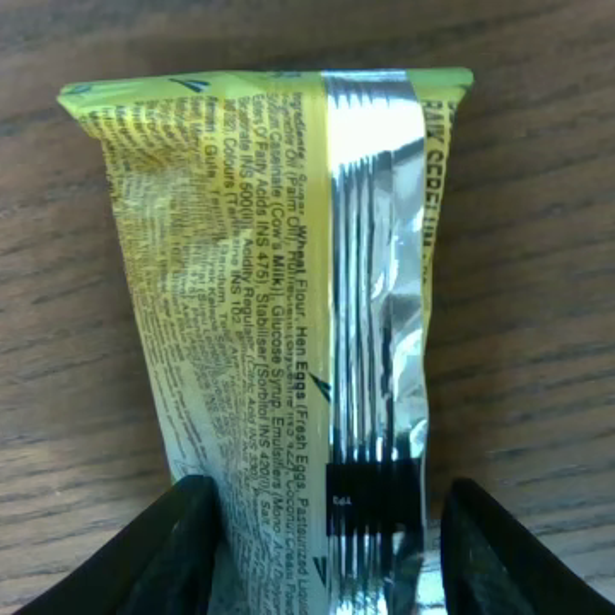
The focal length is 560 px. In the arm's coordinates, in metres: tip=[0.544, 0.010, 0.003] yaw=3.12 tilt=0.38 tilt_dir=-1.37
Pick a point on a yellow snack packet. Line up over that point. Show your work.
Yellow snack packet: pixel (277, 168)
Going straight down, the gripper lands at: (319, 504)
Error right in the image ~ -0.004 m
Error up in the image ~ 0.054 m
Image right, in the arm's axes = (cos(yaw), sin(yaw)) = (cos(3.12), sin(3.12)) = (-1.000, 0.022)
Image up, in the arm's axes = (-sin(yaw), cos(yaw)) = (-0.022, -1.000)
Move = error right * image right + error up * image up = -0.004 * (-1.000, 0.022) + 0.054 * (-0.022, -1.000) = (0.003, -0.054) m
Goal = tip + move = (0.544, 0.010) + (0.003, -0.054) = (0.547, -0.044) m
Length of the move = sqrt(0.003**2 + (-0.054)**2) = 0.054 m
Lined up before moving (within 0.02 m)? 0.054 >= 0.02, so no
